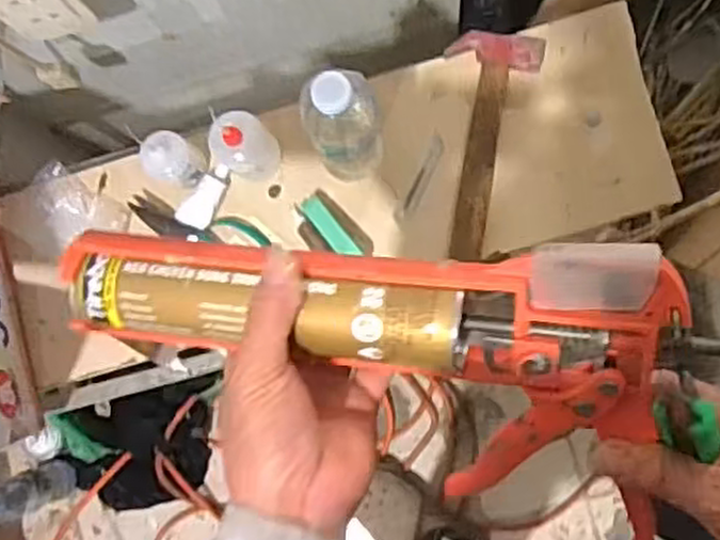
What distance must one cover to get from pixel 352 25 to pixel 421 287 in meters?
0.694

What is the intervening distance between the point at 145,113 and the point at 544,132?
560 millimetres

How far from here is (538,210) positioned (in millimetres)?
789

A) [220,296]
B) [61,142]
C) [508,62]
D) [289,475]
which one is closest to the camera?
[289,475]

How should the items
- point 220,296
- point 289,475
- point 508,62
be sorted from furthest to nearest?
point 508,62
point 220,296
point 289,475

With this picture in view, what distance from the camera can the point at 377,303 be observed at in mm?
394

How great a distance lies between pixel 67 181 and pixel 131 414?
1.628 feet

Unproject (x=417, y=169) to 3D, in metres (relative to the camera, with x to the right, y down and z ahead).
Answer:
(0.058, -0.102, 0.807)

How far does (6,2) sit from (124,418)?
2.334 feet

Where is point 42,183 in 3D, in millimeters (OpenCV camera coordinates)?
(-333, -91, 838)

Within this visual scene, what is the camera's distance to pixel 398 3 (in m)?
0.985

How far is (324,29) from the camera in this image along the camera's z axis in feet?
3.268

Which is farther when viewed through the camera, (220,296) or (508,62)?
(508,62)

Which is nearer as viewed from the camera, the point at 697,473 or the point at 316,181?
the point at 697,473

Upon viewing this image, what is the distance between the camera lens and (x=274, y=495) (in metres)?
0.373

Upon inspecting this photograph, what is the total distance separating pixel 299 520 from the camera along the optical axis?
37.2 centimetres

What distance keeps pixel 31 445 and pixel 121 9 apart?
0.667m

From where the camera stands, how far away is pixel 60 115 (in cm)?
106.3

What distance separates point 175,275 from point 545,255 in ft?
0.628

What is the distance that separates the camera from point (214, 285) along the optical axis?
42.0 centimetres

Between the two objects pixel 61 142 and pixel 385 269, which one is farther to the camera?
pixel 61 142

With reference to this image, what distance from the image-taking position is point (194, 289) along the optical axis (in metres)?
0.420

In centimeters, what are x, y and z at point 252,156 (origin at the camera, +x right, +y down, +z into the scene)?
(-10.2, -10.8, 75.8)
